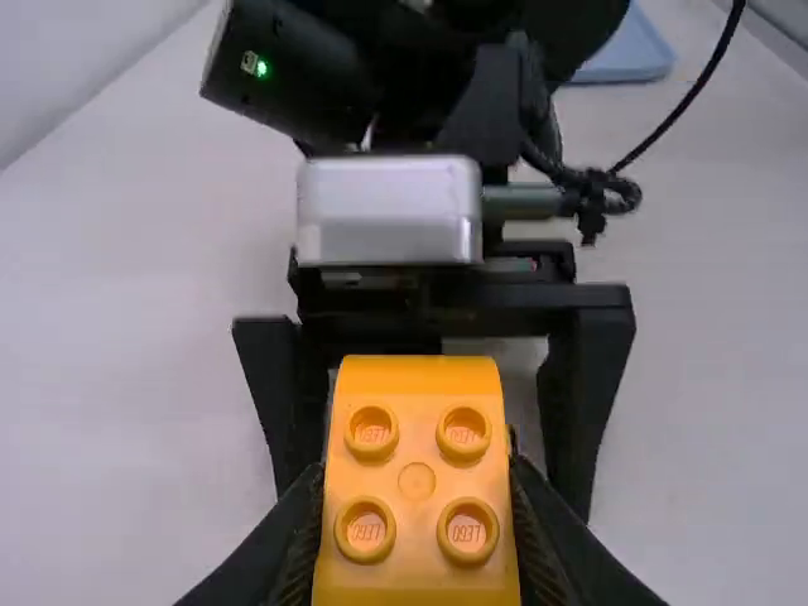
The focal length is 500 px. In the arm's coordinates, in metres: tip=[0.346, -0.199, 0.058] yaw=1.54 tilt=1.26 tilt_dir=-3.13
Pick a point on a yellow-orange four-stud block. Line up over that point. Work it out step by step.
Yellow-orange four-stud block: at (417, 556)
Going straight down, the gripper lands at: (417, 486)
Error right in the picture ≈ 0.001 m
Error up in the picture ≈ -0.016 m
Picture right, in the arm's axes = (cos(yaw), sin(yaw)) = (cos(1.54), sin(1.54)) = (0.031, 1.000)
Picture up, in the arm's axes = (-sin(yaw), cos(yaw)) = (-1.000, 0.031)
Move = error right × picture right + error up × picture up = 0.001 × (0.031, 1.000) + (-0.016) × (-1.000, 0.031) = (0.016, 0.001) m
New position = tip + move = (0.346, -0.199) + (0.016, 0.001) = (0.362, -0.198) m
Length of the move = √(0.016² + 0.001²) = 0.016 m
Lined up to begin with (within 0.02 m)? 0.016 < 0.02, so yes
